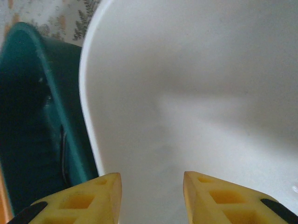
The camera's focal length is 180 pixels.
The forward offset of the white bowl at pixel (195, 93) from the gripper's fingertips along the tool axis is 5.1 cm.
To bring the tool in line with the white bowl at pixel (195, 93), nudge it right.
